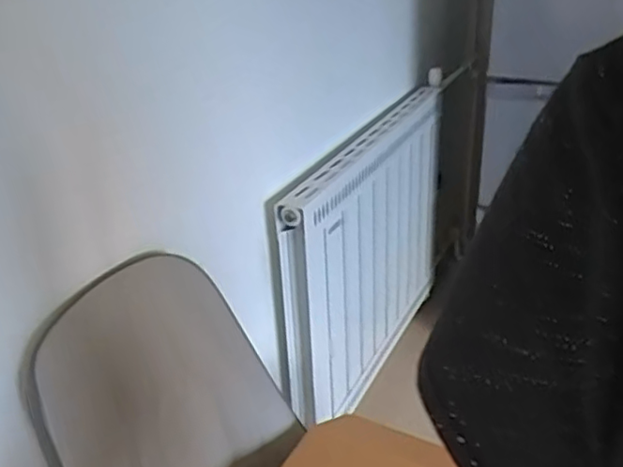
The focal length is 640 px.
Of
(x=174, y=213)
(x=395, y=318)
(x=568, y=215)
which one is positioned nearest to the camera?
(x=568, y=215)

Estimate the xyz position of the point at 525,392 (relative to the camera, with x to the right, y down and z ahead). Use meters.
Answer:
(0.086, 0.064, 0.261)

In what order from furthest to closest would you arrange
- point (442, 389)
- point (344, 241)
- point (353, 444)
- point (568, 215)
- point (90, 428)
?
point (344, 241), point (353, 444), point (90, 428), point (442, 389), point (568, 215)

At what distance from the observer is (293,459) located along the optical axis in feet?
3.17

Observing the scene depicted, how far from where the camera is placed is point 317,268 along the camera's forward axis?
1.30 meters

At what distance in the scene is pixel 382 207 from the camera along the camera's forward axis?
1.49 metres

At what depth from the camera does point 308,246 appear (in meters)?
1.21

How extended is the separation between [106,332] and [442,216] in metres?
1.68

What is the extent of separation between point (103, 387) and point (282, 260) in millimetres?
501

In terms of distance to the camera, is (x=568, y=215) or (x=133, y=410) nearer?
(x=568, y=215)

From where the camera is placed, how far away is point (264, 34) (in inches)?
39.93

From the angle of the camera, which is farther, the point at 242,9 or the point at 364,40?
the point at 364,40

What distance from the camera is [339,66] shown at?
140.7cm

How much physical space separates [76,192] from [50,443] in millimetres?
372

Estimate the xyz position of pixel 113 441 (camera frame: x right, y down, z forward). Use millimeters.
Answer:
(-263, 276, 850)

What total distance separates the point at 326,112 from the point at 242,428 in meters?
0.69

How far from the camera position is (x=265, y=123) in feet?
3.79

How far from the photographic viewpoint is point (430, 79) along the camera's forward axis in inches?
69.56

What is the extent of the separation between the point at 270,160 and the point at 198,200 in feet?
0.57

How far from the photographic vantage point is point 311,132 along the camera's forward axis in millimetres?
1333

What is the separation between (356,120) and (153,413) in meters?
0.89

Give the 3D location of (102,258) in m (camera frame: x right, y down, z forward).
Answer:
(-0.384, 0.047, 1.166)
